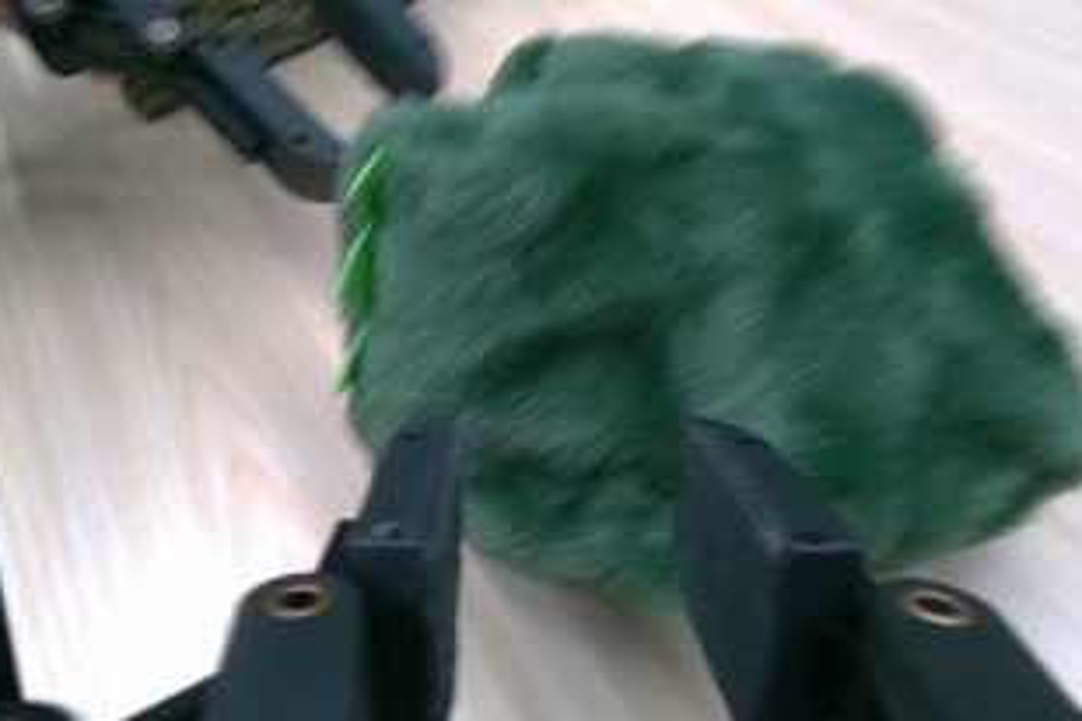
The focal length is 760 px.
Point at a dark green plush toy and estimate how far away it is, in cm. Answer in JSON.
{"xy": [663, 236], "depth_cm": 13.1}
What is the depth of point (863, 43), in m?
0.276
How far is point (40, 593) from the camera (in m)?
0.200
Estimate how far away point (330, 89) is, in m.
0.311
